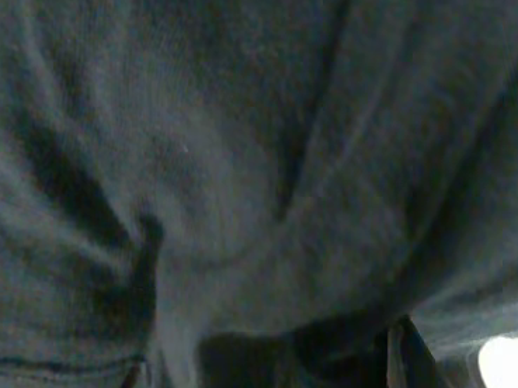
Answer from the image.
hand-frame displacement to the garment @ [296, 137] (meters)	left: 0.00, up: 0.04, forward: 0.02
